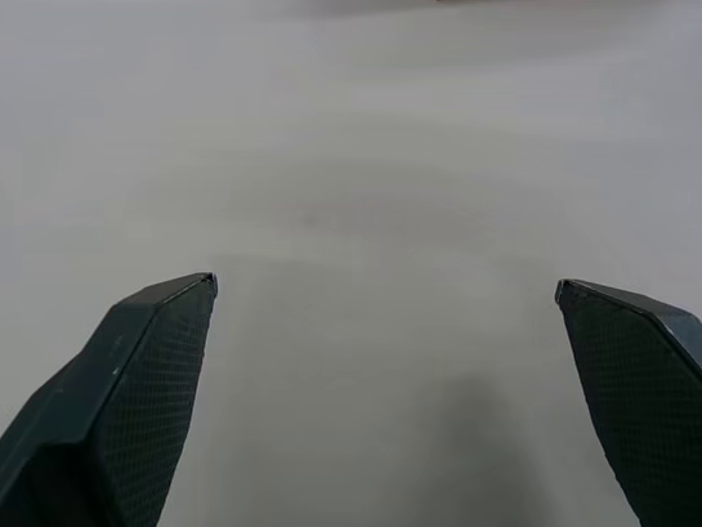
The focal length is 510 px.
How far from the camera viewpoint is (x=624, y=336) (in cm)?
7.8

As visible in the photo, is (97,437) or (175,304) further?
(175,304)

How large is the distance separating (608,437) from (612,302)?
22 mm

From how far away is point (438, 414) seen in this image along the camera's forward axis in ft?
0.344

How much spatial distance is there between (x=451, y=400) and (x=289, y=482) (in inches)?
1.46

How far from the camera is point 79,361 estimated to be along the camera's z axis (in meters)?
0.064

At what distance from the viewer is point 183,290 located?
0.279ft

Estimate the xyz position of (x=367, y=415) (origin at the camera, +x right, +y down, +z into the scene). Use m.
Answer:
(0.003, 0.031, 0.104)

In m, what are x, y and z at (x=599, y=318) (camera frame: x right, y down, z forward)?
(0.042, 0.009, 0.086)

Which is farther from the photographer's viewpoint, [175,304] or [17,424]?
[175,304]

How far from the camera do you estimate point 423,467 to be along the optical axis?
0.320 feet

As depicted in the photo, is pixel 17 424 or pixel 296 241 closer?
pixel 17 424

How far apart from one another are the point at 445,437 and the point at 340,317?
36 mm

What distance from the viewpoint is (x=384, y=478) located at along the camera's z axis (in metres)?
0.096

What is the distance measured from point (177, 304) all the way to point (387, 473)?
0.165 feet

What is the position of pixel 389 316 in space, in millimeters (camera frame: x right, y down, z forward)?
(9, 12, 121)

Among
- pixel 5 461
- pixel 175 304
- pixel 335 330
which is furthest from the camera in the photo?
pixel 335 330

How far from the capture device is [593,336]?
0.289 feet

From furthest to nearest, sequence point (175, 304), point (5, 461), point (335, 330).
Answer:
point (335, 330) > point (175, 304) > point (5, 461)

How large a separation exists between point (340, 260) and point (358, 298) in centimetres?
1.3

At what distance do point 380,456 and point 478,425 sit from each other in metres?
0.021

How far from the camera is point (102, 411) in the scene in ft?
0.190

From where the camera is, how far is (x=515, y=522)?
9.0 centimetres
